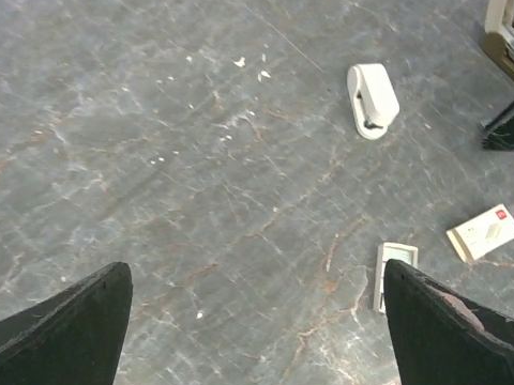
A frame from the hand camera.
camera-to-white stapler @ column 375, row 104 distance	0.383 metres.
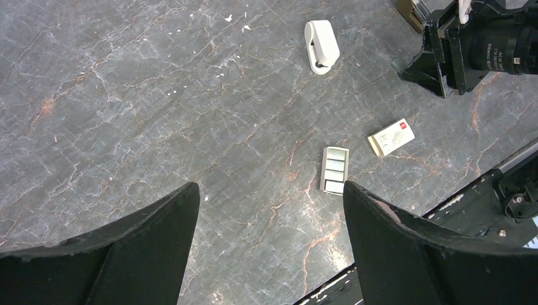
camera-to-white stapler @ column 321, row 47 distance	0.328 metres.
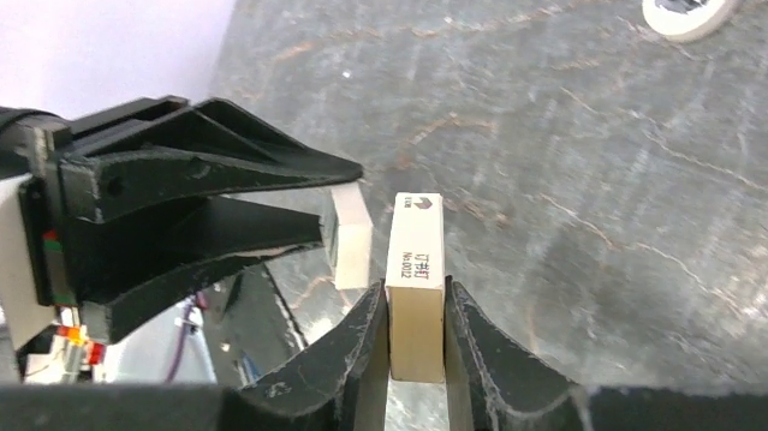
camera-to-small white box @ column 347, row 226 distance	0.205 metres.
